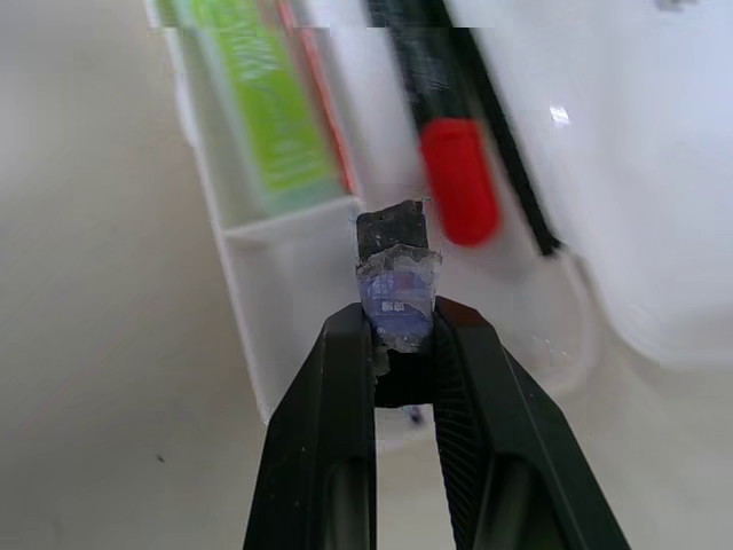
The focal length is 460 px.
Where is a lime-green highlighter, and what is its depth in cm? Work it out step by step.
Pixel: (291, 172)
Endpoints: (225, 111), (298, 79)
Size in pixels = √((298 - 225)² + (111 - 79)²) = 80 px
Physical size ≈ 2.3 cm
Distance from the camera = focal length × physical size / size in pixels = 460 × 2.3 / 80 = 13.2 cm
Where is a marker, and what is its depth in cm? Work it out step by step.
Pixel: (451, 148)
Endpoints: (416, 124), (468, 106)
Size in pixels = √((468 - 416)² + (124 - 106)²) = 55 px
Physical size ≈ 1.6 cm
Distance from the camera = focal length × physical size / size in pixels = 460 × 1.6 / 55 = 13.4 cm
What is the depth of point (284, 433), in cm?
6.4
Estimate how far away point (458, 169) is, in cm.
12.8
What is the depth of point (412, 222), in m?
0.095
